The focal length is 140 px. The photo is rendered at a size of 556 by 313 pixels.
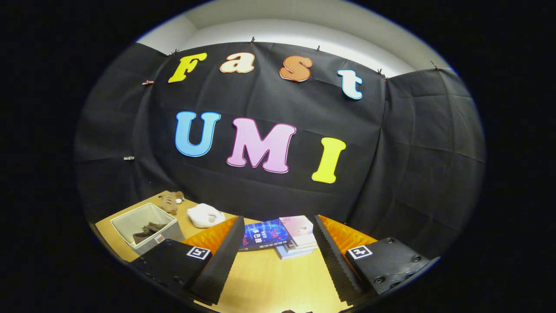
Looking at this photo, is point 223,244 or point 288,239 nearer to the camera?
point 223,244

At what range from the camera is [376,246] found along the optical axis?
6.2 cm

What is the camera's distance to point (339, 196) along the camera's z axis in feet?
2.91

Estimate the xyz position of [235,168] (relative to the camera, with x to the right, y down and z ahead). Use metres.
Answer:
(-0.274, 0.040, 0.811)

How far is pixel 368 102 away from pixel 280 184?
0.87 metres

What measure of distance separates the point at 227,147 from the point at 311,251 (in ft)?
2.52

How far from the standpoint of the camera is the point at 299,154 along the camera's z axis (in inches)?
32.25

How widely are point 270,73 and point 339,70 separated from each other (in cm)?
47.1

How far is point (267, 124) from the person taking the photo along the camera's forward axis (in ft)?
2.56

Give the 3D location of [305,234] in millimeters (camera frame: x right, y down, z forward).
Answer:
(108, 373, 562)

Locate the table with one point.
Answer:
(269,282)

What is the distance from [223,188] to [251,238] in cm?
43.6

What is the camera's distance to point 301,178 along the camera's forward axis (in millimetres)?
845

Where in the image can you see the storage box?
[145, 228]

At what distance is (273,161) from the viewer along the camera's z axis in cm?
81.7

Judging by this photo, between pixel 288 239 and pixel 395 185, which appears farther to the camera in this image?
pixel 395 185

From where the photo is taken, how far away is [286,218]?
27.02 inches

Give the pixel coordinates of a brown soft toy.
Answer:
(171, 201)

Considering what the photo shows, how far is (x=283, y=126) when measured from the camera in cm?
78.5
